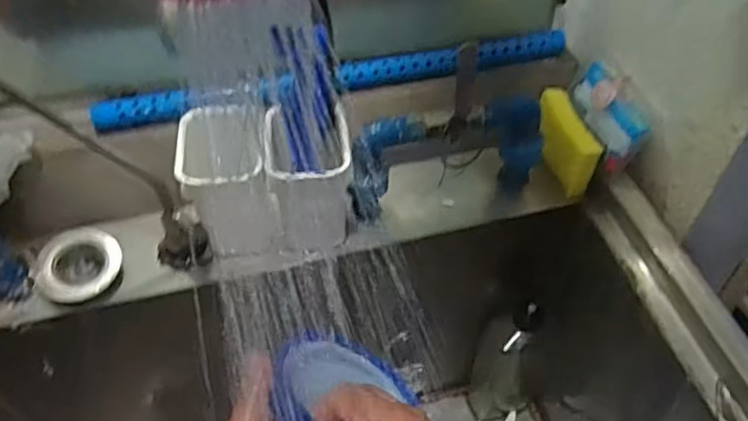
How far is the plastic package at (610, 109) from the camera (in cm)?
66.6
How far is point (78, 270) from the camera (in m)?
0.581
